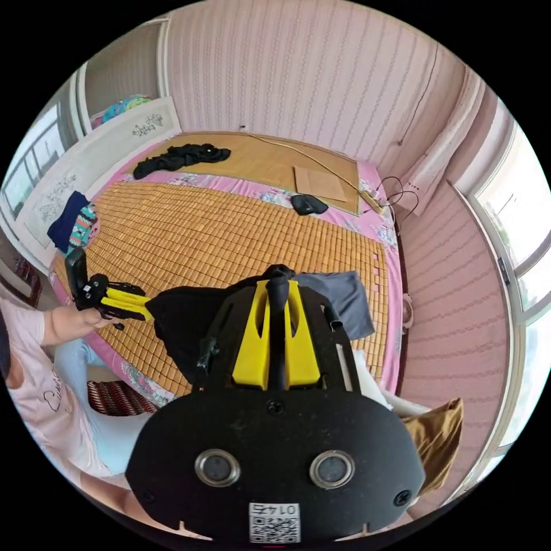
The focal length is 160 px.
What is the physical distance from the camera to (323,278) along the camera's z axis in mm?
524
